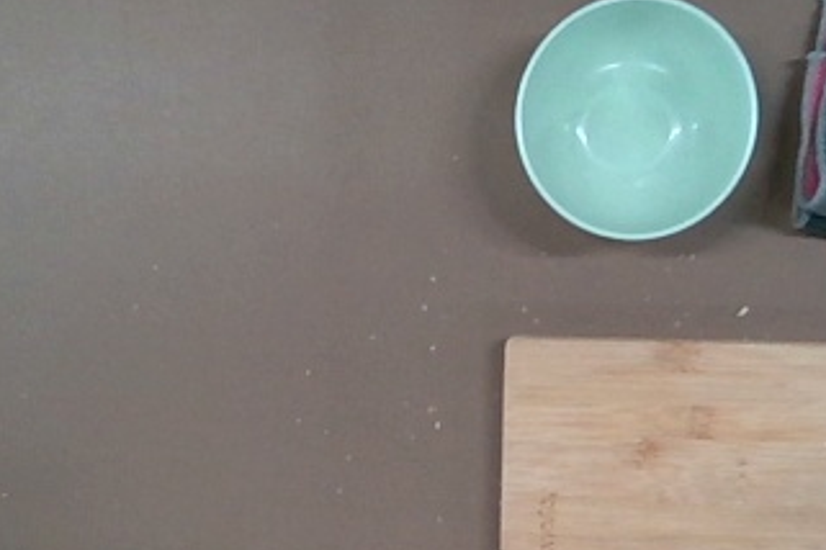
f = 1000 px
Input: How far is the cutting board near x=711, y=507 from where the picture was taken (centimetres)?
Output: Depth: 56.1 centimetres.
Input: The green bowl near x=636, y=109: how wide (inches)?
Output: Close to 4.7 inches.
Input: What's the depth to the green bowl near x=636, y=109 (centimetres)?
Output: Maybe 53.1 centimetres.
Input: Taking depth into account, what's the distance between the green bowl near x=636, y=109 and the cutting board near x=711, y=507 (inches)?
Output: The distance is about 8.8 inches.
